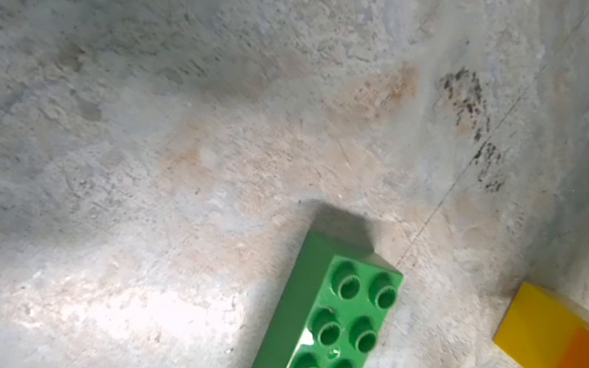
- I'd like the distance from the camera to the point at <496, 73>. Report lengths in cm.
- 17.9 centimetres.
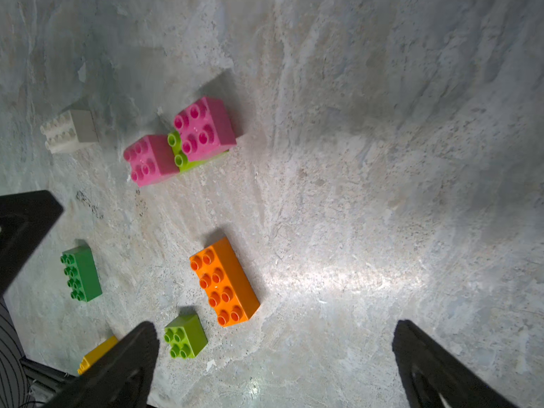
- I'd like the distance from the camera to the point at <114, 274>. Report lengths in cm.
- 30.3 centimetres.
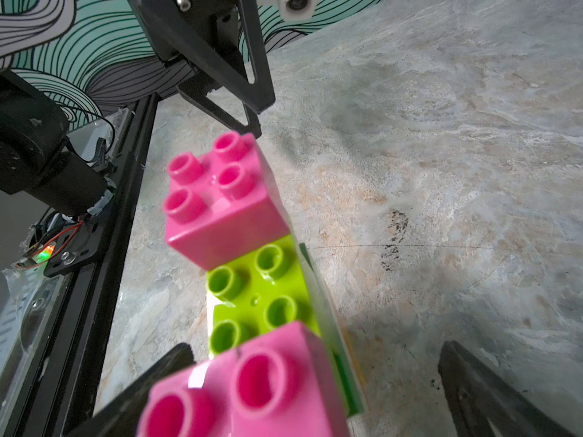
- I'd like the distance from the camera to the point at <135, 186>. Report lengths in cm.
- 38.9 centimetres.
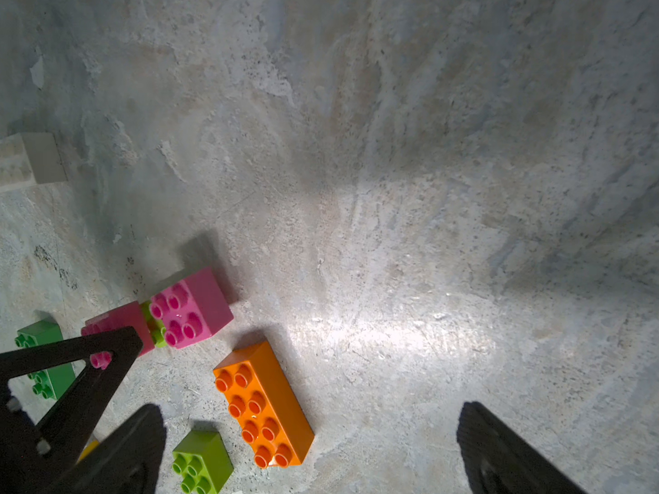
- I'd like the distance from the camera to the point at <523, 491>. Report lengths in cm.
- 7.1 centimetres.
